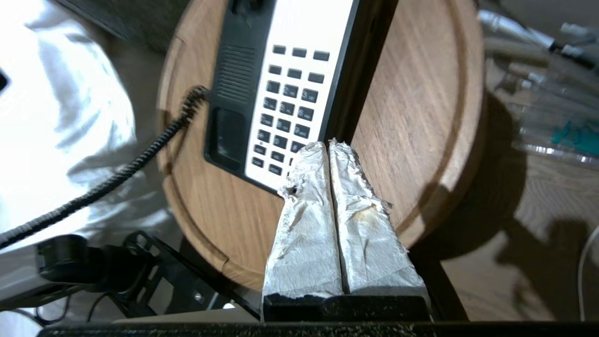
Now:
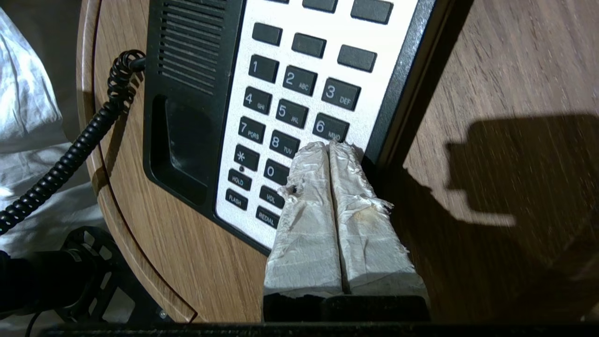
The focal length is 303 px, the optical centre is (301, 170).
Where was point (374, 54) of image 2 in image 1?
[323, 75]
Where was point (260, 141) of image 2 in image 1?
[271, 125]
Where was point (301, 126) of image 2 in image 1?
[291, 114]
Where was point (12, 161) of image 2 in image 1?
[97, 173]
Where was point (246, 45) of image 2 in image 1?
[265, 75]
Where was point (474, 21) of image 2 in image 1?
[380, 58]
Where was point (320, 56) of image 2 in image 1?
[299, 78]
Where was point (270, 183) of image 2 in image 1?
[277, 148]
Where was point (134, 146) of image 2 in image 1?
[192, 146]
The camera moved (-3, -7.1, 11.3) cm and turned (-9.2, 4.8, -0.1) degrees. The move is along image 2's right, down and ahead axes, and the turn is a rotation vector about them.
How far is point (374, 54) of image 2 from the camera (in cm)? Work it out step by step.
In image 1: (323, 75)
Lens distortion: small
Without the rotation = (323, 75) rotated by (9.2, -4.8, 0.1) degrees = (298, 19)
Shift in x = 298 - 374 = -76 px
Pixels from centre = 298 - 301 = -3 px
Depth = (focal length · move right - pixels from centre · move ahead) / shift = (303 · (-3) - (-3) · 11.3) / (-76) = (-909 - (-33.9)) / (-76) = -875.1 / (-76) = 11.5 cm
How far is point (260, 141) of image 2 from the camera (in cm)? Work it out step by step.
In image 1: (271, 125)
Lens distortion: small
Without the rotation = (271, 125) rotated by (9.2, -4.8, 0.1) degrees = (244, 73)
Shift in y = 73 - 141 = -68 px
Pixels from centre = 73 - 170 = -97 px
Depth = (focal length · move down - pixels from centre · move ahead) / shift = (303 · (-7.1) - (-97) · 11.3) / (-68) = (-2151.3 - (-1096.1)) / (-68) = -1055.2 / (-68) = 15.5 cm
